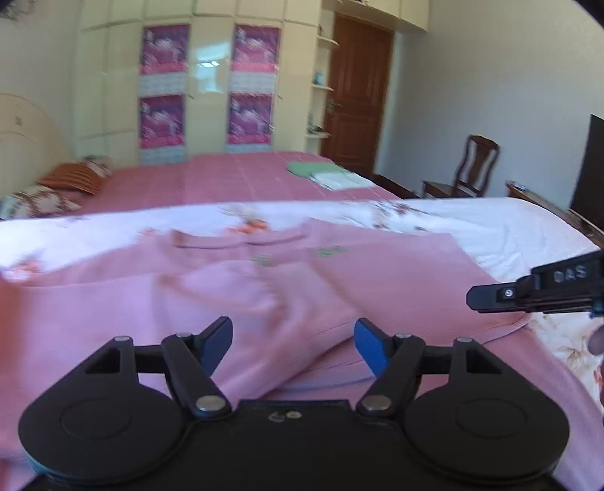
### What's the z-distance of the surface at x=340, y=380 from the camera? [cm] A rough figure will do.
16 centimeters

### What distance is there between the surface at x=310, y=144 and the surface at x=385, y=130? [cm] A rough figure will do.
110 centimeters

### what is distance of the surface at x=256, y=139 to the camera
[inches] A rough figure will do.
89 inches

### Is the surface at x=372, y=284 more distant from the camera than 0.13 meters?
yes

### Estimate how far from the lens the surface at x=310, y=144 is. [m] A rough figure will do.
2.75 meters

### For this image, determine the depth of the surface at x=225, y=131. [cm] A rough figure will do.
213 centimeters

